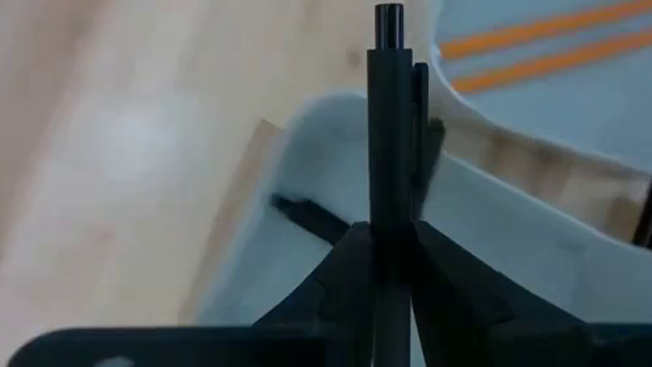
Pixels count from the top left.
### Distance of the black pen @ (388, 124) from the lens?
roughly 9.1 centimeters

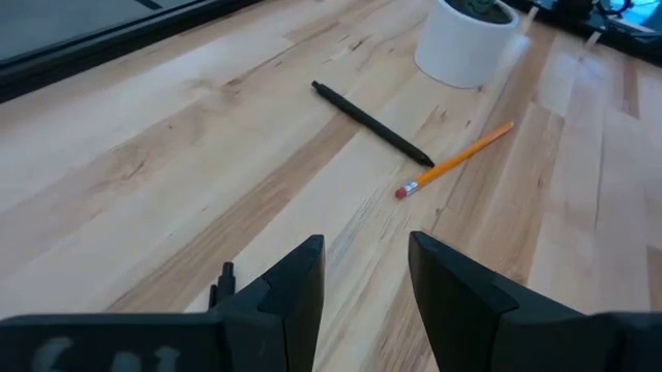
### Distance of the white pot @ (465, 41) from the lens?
roughly 35.6 centimeters

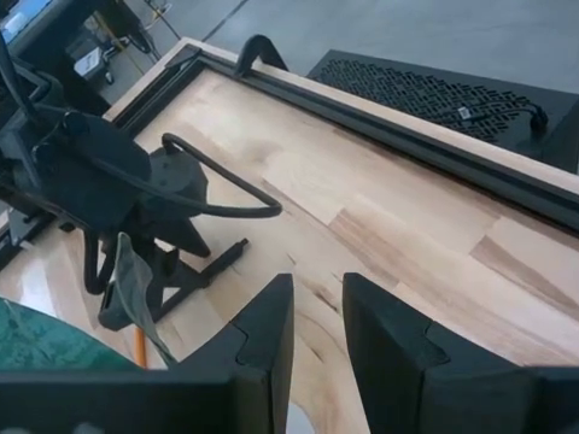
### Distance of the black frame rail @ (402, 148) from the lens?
roughly 36.8 centimeters

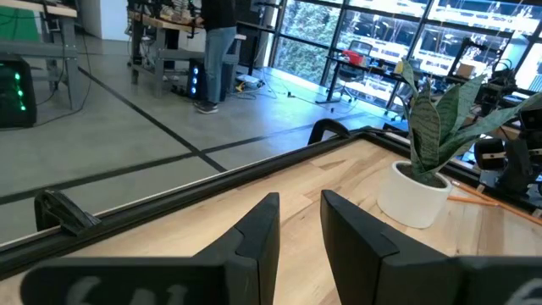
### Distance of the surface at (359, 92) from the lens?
roughly 480.3 centimeters

